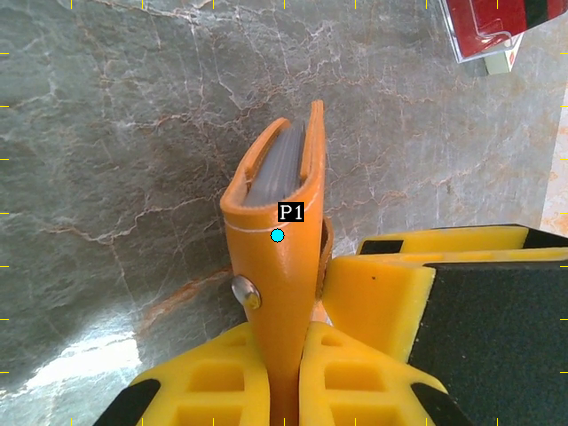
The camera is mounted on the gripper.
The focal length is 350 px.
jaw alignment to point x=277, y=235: 0.1 inches left and 1.7 inches up
